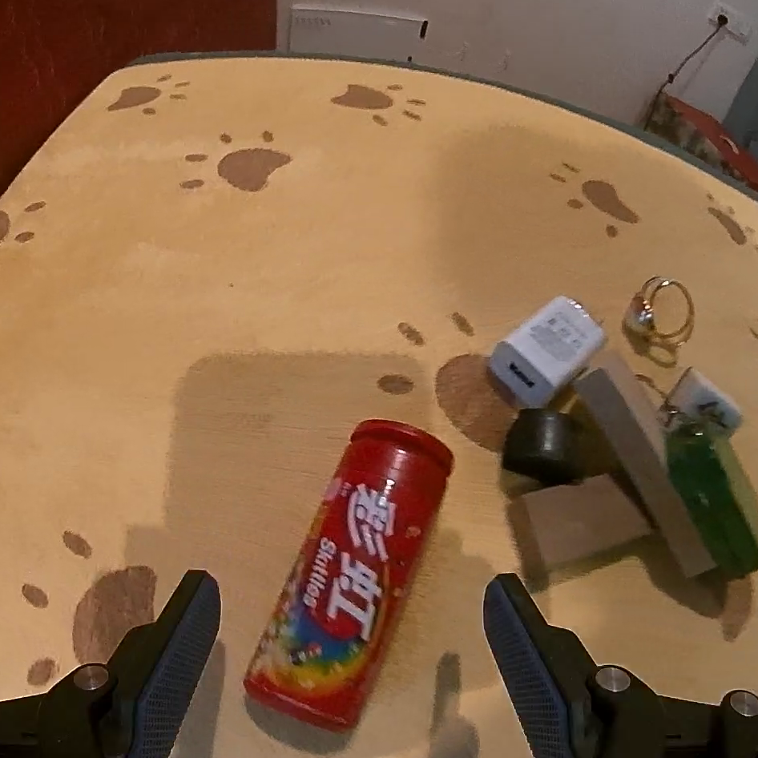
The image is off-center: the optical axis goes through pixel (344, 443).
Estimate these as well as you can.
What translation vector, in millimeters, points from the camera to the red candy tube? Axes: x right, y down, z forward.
(-8, 52, 120)
